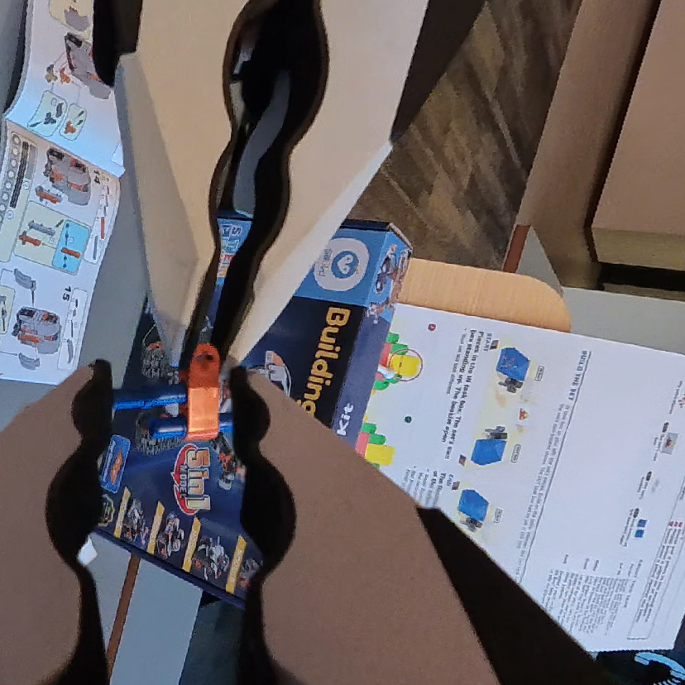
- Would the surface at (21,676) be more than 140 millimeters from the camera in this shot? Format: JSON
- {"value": false}
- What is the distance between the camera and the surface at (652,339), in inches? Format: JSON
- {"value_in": 182.1}
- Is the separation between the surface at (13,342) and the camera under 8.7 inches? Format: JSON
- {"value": false}
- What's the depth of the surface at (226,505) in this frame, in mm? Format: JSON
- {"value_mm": 539}
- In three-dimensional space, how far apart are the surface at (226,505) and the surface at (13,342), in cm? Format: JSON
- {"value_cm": 21.9}
